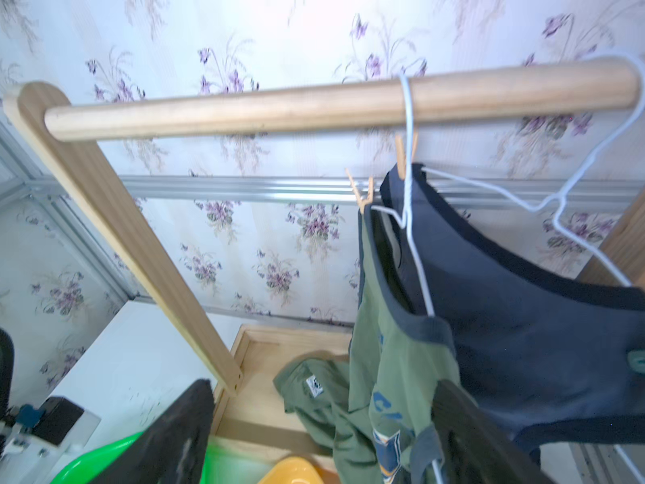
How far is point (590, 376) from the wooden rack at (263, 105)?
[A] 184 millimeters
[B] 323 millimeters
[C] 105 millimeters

[B]

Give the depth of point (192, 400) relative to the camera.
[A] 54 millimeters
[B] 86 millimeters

[B]

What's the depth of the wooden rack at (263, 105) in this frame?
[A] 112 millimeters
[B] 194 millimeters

[B]

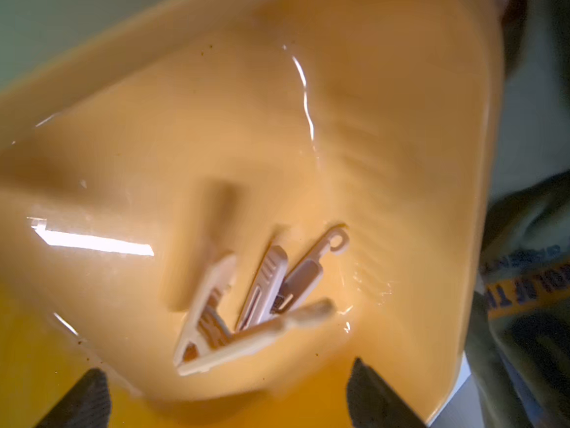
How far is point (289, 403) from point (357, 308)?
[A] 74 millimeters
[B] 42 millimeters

[A]

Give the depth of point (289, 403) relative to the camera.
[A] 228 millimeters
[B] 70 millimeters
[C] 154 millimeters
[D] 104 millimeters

[A]

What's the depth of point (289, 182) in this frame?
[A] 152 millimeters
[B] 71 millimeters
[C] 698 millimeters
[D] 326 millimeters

[A]

